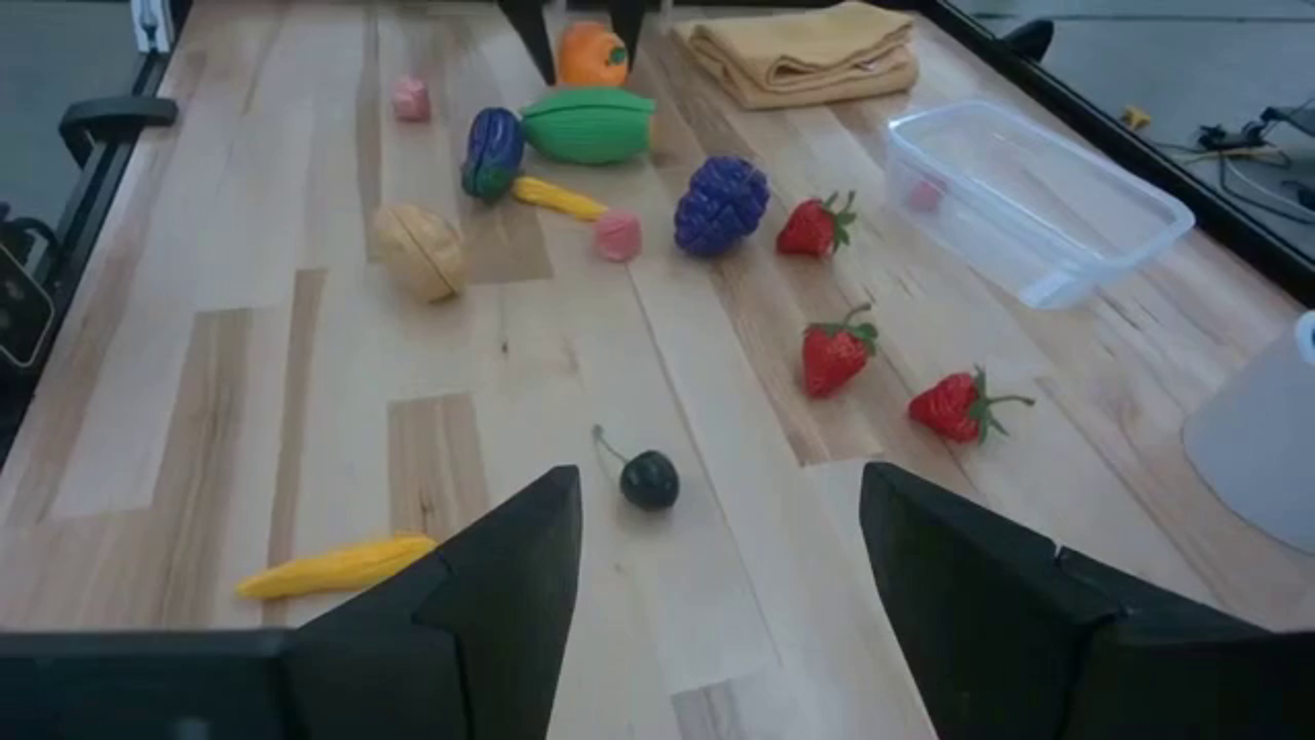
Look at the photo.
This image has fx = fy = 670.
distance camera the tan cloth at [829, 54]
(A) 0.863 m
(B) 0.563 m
B
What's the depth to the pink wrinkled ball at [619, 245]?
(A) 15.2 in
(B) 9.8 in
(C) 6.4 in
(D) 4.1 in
A
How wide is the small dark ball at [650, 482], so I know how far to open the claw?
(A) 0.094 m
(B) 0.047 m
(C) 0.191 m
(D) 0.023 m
D
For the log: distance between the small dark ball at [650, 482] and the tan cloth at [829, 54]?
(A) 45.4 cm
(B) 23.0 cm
A
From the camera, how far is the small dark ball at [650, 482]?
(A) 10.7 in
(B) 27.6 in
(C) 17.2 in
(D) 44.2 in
A
